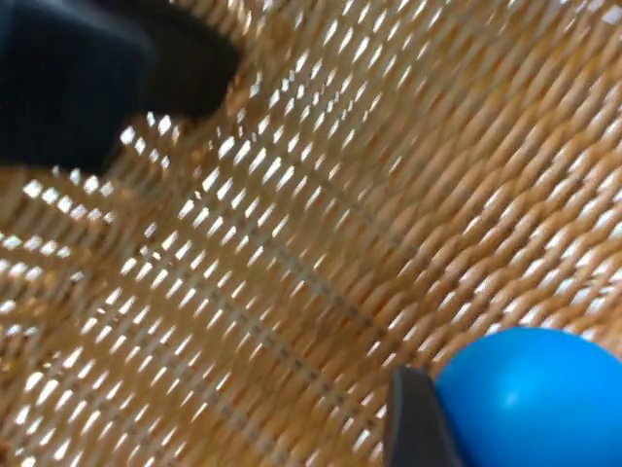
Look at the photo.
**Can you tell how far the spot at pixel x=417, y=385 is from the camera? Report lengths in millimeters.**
About 107 mm from the camera.

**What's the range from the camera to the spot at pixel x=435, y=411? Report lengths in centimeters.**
Estimated at 9.8 cm.

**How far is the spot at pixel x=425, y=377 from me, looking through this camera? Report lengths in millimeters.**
Close to 112 mm.

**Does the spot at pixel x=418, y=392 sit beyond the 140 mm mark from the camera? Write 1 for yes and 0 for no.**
0

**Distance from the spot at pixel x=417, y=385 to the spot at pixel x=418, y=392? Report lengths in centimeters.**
The distance is about 0.3 cm.

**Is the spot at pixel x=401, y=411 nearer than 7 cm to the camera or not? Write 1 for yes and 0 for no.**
0

